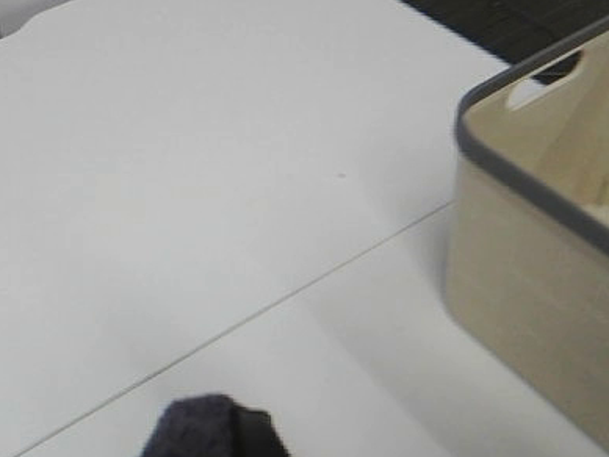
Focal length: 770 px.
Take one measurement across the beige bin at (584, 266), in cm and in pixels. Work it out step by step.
True size ≈ 30.3 cm
Edges: (583, 32), (583, 429)
Apparent size = 429 − 32 = 397 px
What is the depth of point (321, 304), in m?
0.70
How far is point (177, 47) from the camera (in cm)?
99.2
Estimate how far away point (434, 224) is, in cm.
75.6
